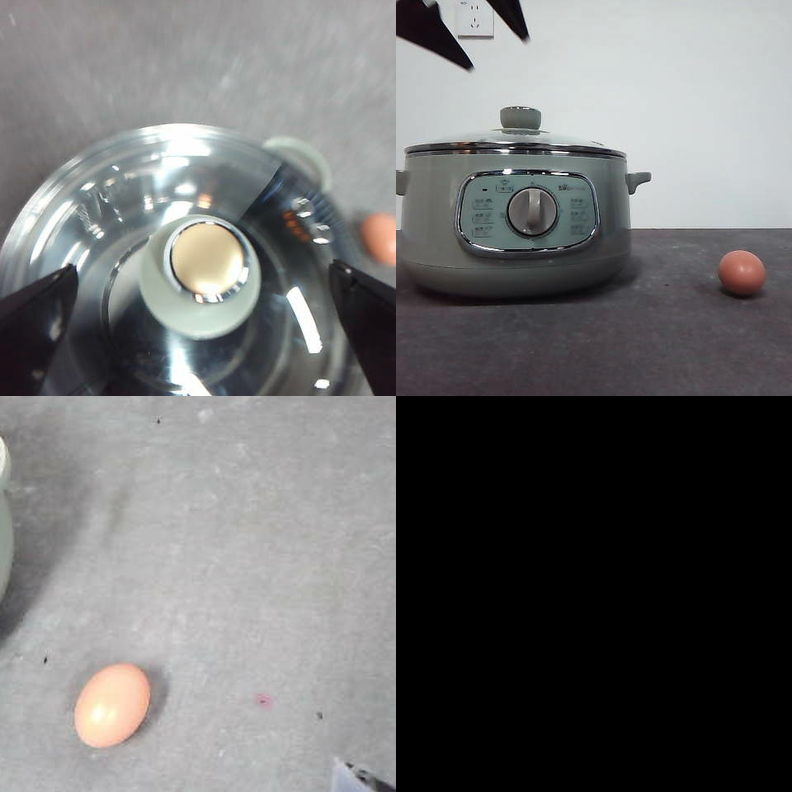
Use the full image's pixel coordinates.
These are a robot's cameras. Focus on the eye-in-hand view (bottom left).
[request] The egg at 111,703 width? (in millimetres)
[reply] 48 millimetres
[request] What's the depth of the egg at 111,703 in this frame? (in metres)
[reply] 0.376 metres
